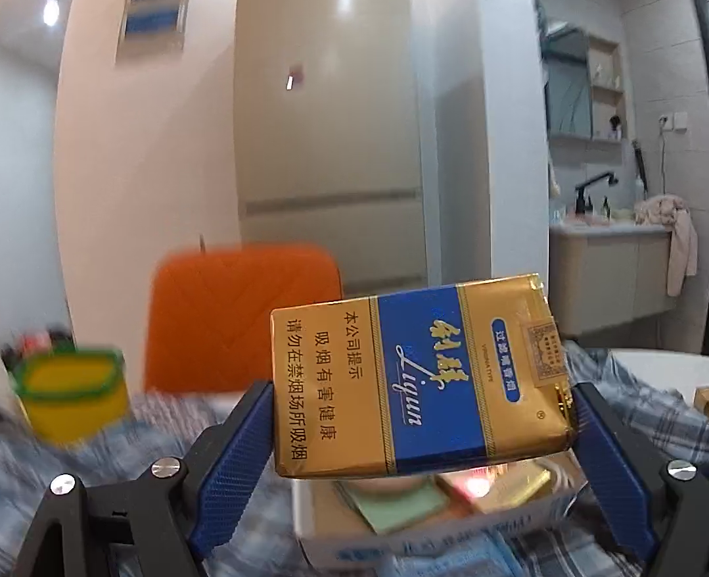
<question>What's the straight distance from the blue tissue pack @ (449, 567) over to the cardboard box @ (422, 537) in m? Answer in JSON.</question>
<answer>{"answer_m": 0.03}</answer>
<question>How far away from the viewer does the blue tissue pack @ (449, 567) sit in m? Answer in JSON.</question>
<answer>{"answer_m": 0.20}</answer>
<question>Could you estimate how far the cardboard box @ (422, 537) is from the camera in m? Answer in JSON.</question>
<answer>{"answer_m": 0.22}</answer>
<question>Which would the camera see as farther away: pixel (641, 113) or pixel (102, 194)? Answer in JSON.</question>
<answer>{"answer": "pixel (641, 113)"}</answer>
<question>Calculate the distance from pixel (481, 264) to pixel (102, 194). Report lengths in m. Answer in JSON.</question>
<answer>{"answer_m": 1.53}</answer>
<question>how far behind pixel (575, 502), depth-wise, is pixel (129, 458) in m? Answer in JSON.</question>
<answer>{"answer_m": 0.08}</answer>
